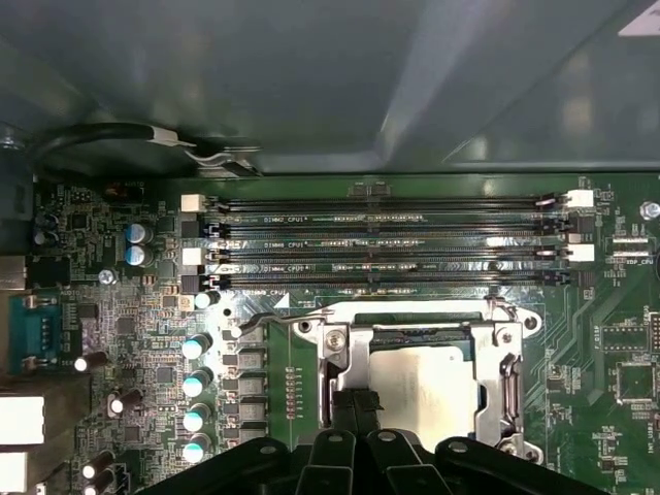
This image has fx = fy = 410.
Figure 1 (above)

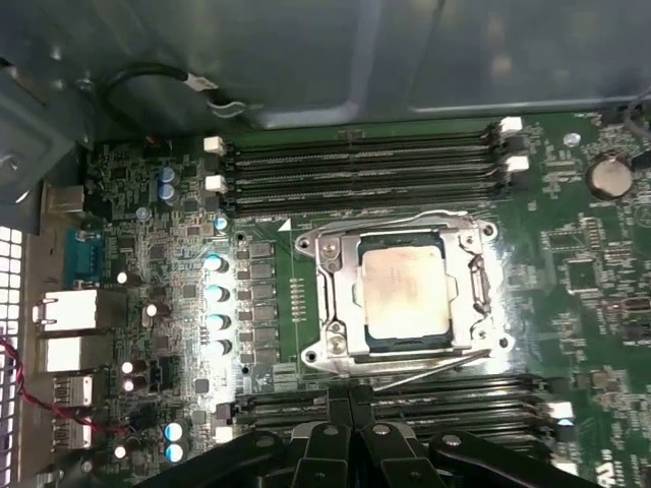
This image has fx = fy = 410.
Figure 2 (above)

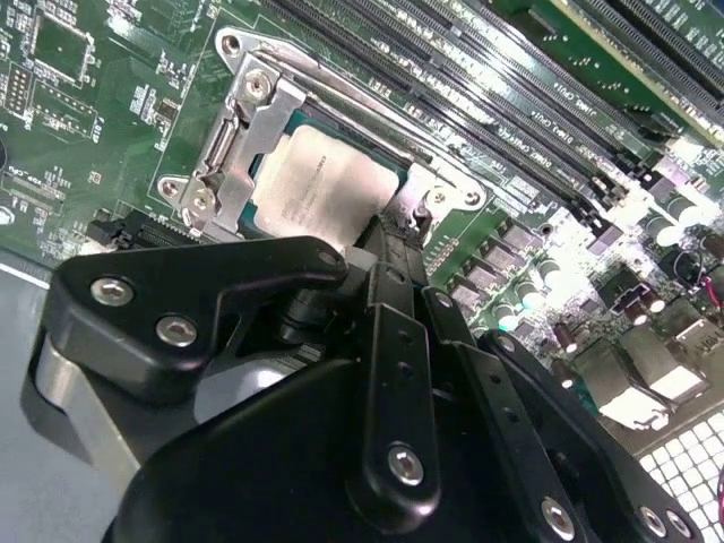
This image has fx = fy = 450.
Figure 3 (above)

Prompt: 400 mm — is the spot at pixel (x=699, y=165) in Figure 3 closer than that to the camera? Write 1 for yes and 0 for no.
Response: 1

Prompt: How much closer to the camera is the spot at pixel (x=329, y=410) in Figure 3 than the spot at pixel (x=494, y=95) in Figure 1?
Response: 22 mm

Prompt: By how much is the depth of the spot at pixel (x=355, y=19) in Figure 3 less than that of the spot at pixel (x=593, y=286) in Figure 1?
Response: 41 mm

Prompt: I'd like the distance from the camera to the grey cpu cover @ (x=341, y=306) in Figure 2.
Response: 195 mm

